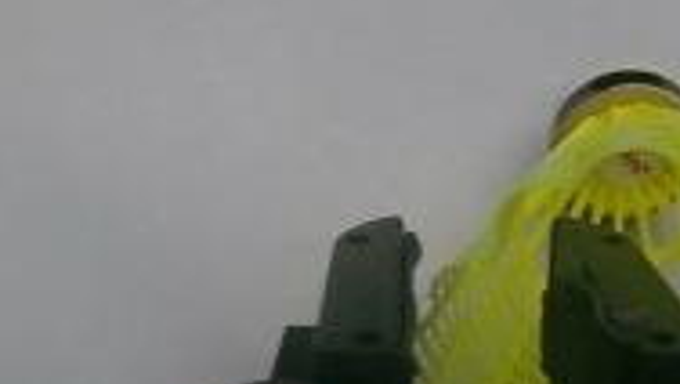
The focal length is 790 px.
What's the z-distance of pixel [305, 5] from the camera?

Approx. 7.0 inches

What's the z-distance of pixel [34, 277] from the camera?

Approx. 5.1 inches

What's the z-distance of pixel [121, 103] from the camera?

Approx. 6.1 inches

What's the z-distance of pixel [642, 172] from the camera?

Approx. 4.9 inches

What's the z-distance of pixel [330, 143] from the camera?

Approx. 6.0 inches

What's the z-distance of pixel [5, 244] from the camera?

Approx. 5.3 inches

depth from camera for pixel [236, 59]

Approx. 6.5 inches

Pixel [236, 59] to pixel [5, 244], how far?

Approx. 2.3 inches

